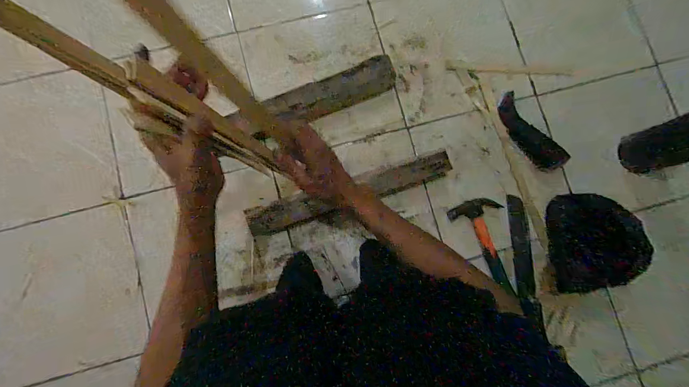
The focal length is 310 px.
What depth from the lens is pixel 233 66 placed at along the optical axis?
64.1cm

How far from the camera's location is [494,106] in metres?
0.66

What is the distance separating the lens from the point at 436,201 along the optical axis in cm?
63.3

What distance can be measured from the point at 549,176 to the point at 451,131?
0.22 metres

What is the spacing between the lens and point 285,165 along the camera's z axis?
24.41 inches

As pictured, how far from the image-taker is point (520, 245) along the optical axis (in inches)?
24.52

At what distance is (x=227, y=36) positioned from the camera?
0.65m

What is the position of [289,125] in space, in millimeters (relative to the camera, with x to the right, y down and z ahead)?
(-110, -137, 617)

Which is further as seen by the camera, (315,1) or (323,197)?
(315,1)

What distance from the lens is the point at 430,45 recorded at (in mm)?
672

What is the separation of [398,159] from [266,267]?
34.5 cm

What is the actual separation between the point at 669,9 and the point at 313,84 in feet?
1.84

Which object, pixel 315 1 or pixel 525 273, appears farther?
pixel 315 1

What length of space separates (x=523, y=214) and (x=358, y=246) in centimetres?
34.5

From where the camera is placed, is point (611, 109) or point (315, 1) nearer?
point (611, 109)

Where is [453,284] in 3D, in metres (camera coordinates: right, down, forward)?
(0.200, 0.167, 0.565)

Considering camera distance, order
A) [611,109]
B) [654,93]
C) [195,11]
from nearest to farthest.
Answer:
[654,93], [611,109], [195,11]

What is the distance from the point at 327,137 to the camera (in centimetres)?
63.0

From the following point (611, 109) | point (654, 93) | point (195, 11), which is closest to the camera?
point (654, 93)

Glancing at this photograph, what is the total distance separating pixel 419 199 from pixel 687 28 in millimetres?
445

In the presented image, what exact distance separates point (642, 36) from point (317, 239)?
645 mm

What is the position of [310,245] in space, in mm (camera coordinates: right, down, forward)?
(-69, 106, 623)

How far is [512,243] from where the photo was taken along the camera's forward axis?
62.5 cm
